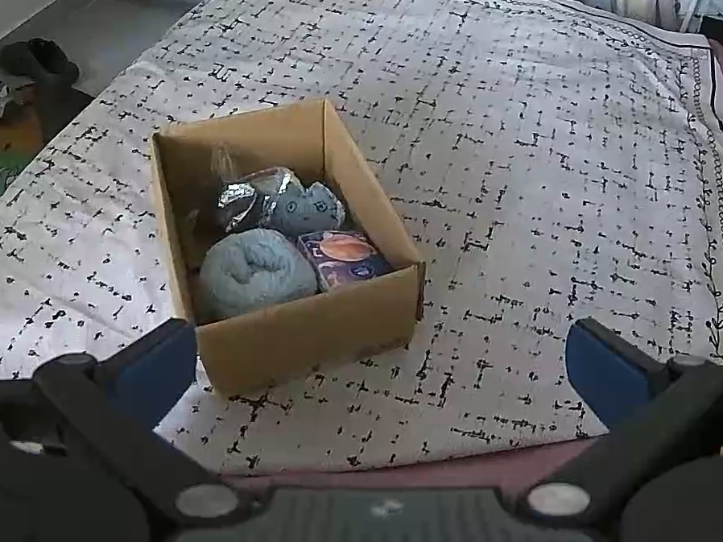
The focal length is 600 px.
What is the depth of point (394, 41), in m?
0.783
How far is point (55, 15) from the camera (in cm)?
160.6
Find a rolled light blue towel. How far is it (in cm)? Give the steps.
Pixel: (252, 274)
Edge pixels: (196, 285), (304, 257)
Span in pixels = sqrt((304 - 196)^2 + (285 - 257)^2) = 112 px
True span ≈ 7.8 cm
Depth = focal length * true span / span in pixels = 600 * 7.8 / 112 = 41.8 cm
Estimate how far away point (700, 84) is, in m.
0.810
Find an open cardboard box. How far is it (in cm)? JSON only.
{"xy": [308, 337], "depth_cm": 37.5}
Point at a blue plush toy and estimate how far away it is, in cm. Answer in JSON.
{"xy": [304, 206], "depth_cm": 48.7}
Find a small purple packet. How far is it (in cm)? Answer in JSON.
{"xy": [345, 256], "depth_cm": 42.5}
